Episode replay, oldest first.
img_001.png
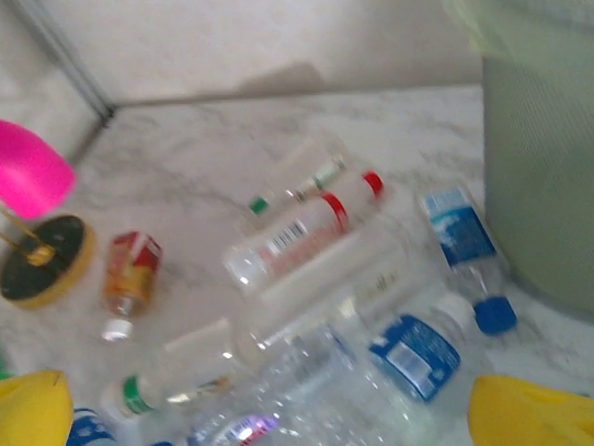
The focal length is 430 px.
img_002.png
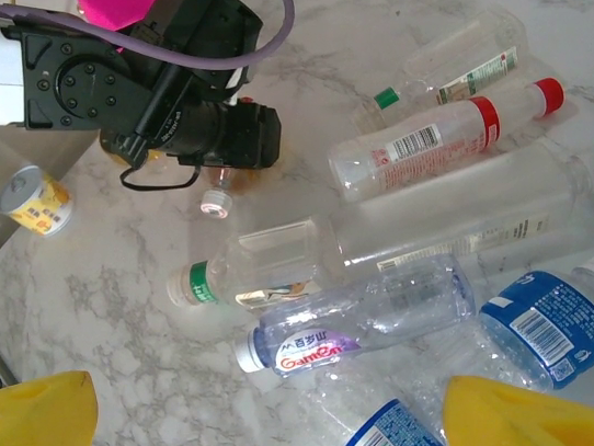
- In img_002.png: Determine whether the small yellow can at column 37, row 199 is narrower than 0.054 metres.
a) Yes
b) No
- b
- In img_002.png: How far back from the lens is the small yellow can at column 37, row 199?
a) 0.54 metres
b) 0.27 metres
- a
